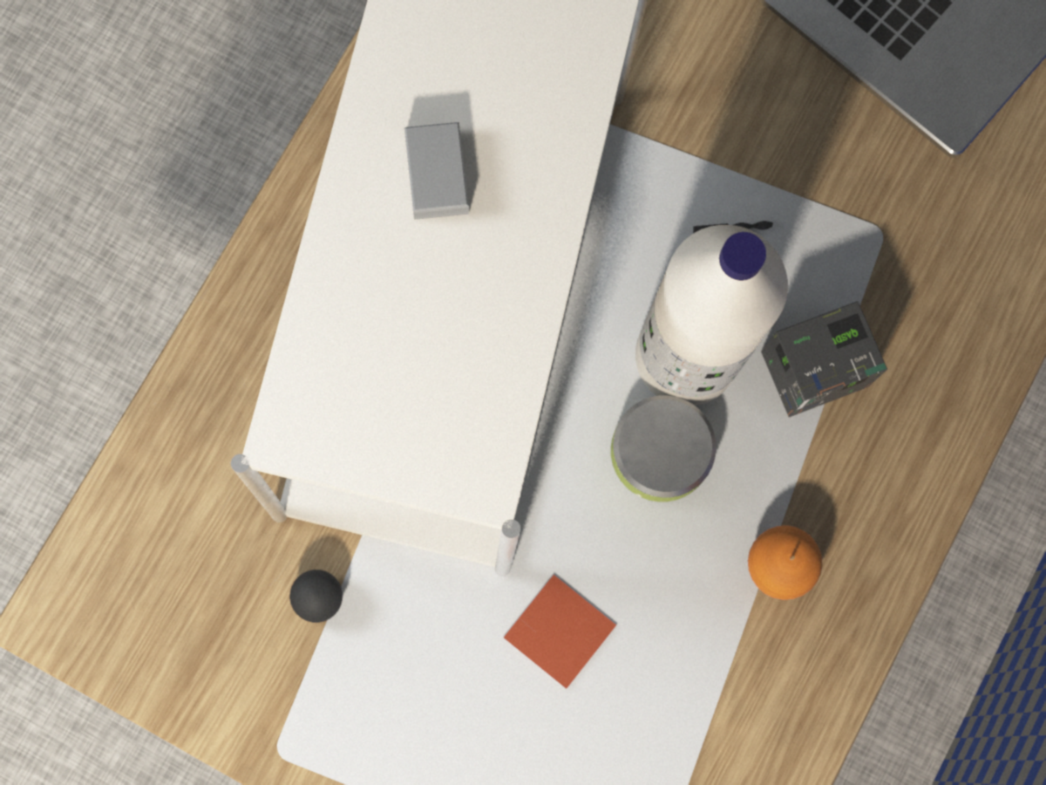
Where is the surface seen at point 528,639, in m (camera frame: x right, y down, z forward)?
(0.005, 0.202, 1.436)

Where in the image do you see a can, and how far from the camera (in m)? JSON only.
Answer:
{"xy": [662, 448], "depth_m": 1.438}

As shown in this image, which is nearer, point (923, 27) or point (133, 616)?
point (133, 616)

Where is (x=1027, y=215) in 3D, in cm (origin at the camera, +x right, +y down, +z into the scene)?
(43.8, -15.3, 152.7)

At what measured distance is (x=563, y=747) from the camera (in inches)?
55.97

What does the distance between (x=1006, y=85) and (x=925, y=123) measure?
0.081 m

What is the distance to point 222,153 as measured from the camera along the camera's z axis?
2225mm

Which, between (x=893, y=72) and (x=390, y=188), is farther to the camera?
(x=893, y=72)

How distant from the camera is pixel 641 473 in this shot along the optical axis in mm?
1434

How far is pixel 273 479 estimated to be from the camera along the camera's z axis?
1.459 metres

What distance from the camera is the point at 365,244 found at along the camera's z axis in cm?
122.8

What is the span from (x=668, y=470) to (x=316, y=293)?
0.364m

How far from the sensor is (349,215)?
123.1 centimetres

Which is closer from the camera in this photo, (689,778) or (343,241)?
(343,241)

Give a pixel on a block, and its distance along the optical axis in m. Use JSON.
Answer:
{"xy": [436, 170], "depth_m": 1.219}

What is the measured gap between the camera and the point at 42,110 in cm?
222.8

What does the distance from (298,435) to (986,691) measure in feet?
3.846

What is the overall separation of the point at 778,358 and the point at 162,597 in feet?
1.775

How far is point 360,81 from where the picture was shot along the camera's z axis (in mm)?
1252
